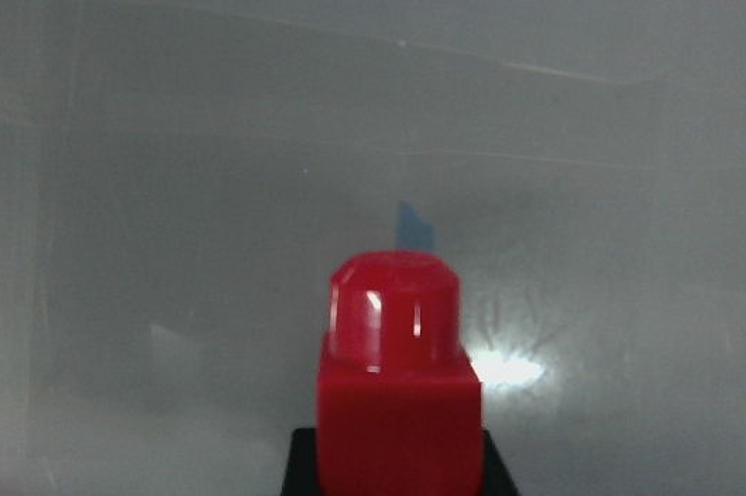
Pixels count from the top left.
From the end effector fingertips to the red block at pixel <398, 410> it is 3.9 centimeters.
